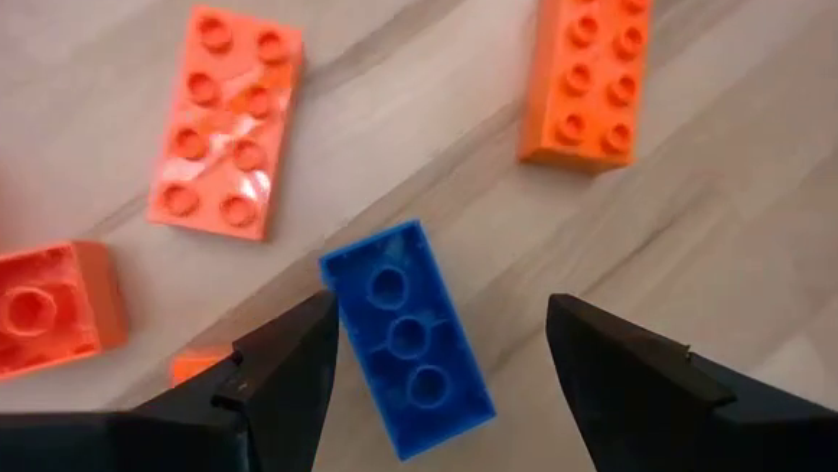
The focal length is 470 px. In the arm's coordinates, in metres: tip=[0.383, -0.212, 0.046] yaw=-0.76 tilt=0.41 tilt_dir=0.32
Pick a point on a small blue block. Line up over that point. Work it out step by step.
Small blue block: at (382, 276)
Where the gripper would land: (412, 302)
Gap right in the image ≈ -0.008 m
Gap up in the image ≈ 0.007 m
Image right, in the arm's axes = (cos(yaw), sin(yaw)) = (cos(-0.76), sin(-0.76)) = (0.725, -0.689)
Image up, in the arm's axes = (-sin(yaw), cos(yaw)) = (0.689, 0.725)
Move = gap right · image right + gap up · image up = -0.008 · (0.725, -0.689) + 0.007 · (0.689, 0.725) = (-0.001, 0.011) m
Target = tip + move = (0.383, -0.212) + (-0.001, 0.011) = (0.382, -0.201) m
Distance to move = √((-0.001)² + 0.011²) = 0.011 m
Lined up already (within 0.02 m)? 0.011 < 0.02, so yes
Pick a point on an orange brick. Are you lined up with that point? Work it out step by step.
Orange brick: at (212, 194)
Where the gripper would land: (412, 302)
Gap right in the image ≈ -0.058 m
Gap up in the image ≈ 0.032 m
Image right, in the arm's axes = (cos(yaw), sin(yaw)) = (cos(-0.76), sin(-0.76)) = (0.725, -0.689)
Image up, in the arm's axes = (-sin(yaw), cos(yaw)) = (0.689, 0.725)
Move = gap right · image right + gap up · image up = -0.058 · (0.725, -0.689) + 0.032 · (0.689, 0.725) = (-0.020, 0.063) m
Target = tip + move = (0.383, -0.212) + (-0.020, 0.063) = (0.363, -0.149) m
Distance to move = √((-0.020)² + 0.063²) = 0.066 m
Lined up (within 0.02 m)? 0.066 ≥ 0.02, so no
